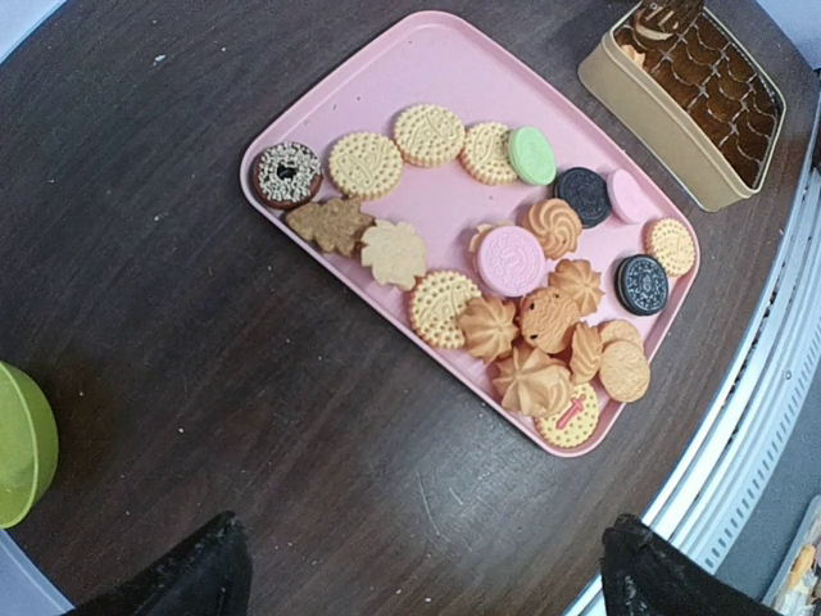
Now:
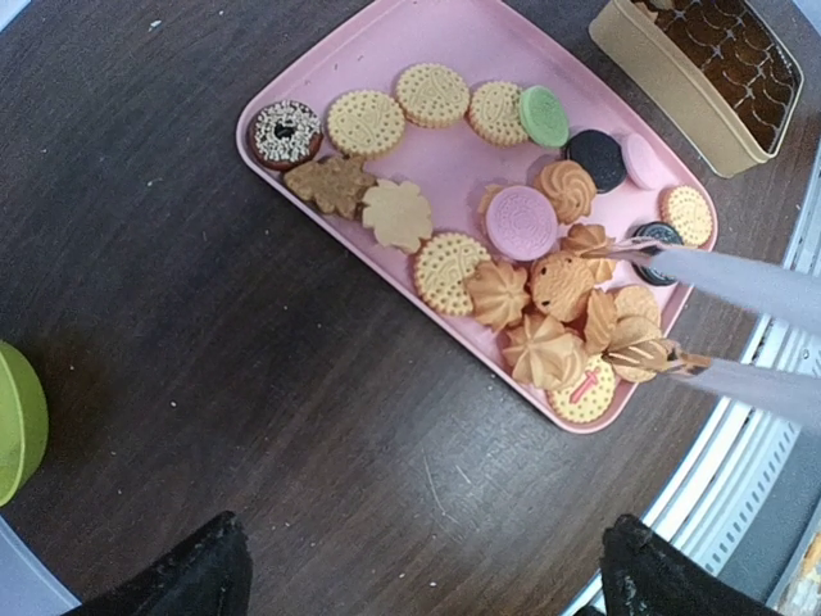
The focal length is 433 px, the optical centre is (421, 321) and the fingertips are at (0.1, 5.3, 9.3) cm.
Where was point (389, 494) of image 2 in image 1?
[386, 515]
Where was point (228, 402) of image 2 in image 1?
[234, 429]
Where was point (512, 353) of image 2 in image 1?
[501, 383]
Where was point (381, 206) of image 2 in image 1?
[378, 246]
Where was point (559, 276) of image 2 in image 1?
[547, 311]
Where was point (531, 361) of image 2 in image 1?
[519, 390]
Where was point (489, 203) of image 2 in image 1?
[480, 242]
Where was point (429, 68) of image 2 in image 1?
[425, 109]
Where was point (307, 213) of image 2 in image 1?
[308, 251]
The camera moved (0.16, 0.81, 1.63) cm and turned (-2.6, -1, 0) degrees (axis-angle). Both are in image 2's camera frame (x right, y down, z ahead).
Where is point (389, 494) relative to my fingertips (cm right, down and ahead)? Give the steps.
Same point in image 1: (386, 515)
Lens distortion: small
Without the rotation = (386, 515) rotated by (2.6, 1, 0) degrees = (394, 492)
Disparity in x = 394 - 389 = 5 px, too small to triangulate
Depth: about 24.6 cm
Right of the camera: about -1.9 cm
Down from the camera: about 10.4 cm
From the fingertips = (right, down, depth) - fingertips = (-1.9, 10.4, 24.6) - (0.1, 5.3, 9.3) = (-2.0, 5.1, 15.3) cm
Between the fingers? no
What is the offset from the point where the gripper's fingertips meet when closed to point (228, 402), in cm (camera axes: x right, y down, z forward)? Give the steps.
Same point in image 1: (234, 429)
Lens distortion: too large to triangulate
Depth: about 23.4 cm
Right of the camera: about -11.3 cm
Down from the camera: about 4.7 cm
From the fingertips = (right, down, depth) - fingertips = (-11.3, 4.7, 23.4) - (0.1, 5.3, 9.3) = (-11.4, -0.6, 14.1) cm
Between the fingers? no
